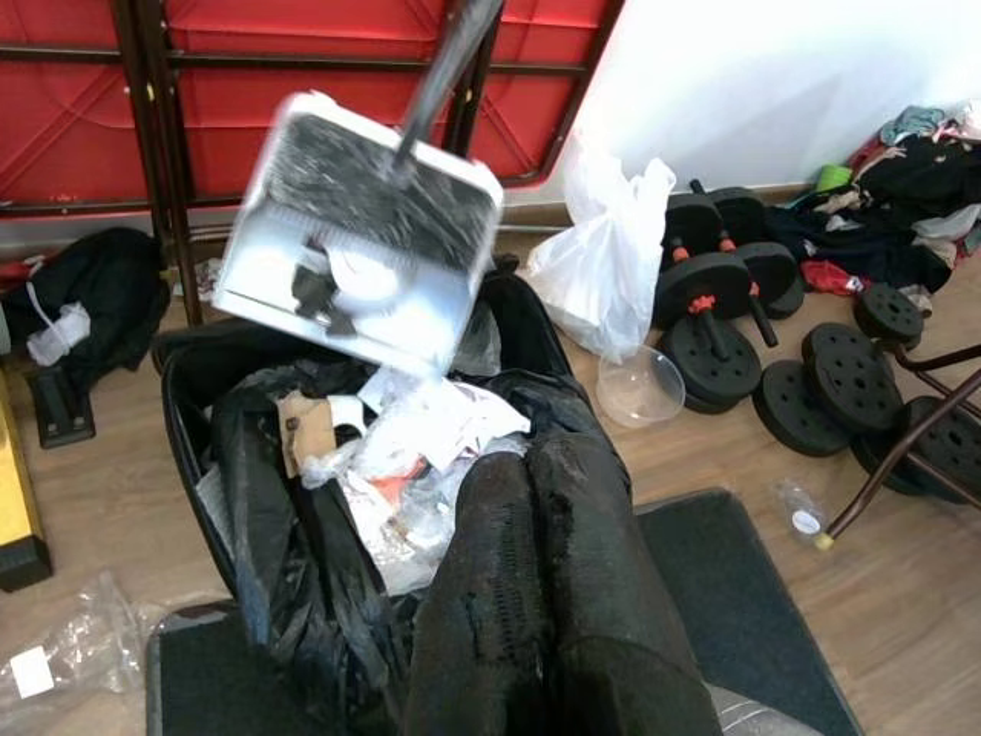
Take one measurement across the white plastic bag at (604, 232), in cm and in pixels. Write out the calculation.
Actual size: about 31.7 cm
Edge pixels: (575, 340), (622, 172)
Size in the image = sqrt((622 - 575)^2 + (340 - 172)^2) = 174 px
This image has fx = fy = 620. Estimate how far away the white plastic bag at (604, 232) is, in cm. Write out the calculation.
Depth = focal length * actual size / size in the image = 620 * 31.7 / 174 = 113.0 cm
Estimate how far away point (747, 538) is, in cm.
108.3
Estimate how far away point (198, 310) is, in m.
0.882
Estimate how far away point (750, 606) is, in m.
1.012
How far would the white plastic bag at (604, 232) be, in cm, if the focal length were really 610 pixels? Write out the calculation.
Depth = focal length * actual size / size in the image = 610 * 31.7 / 174 = 111.1 cm
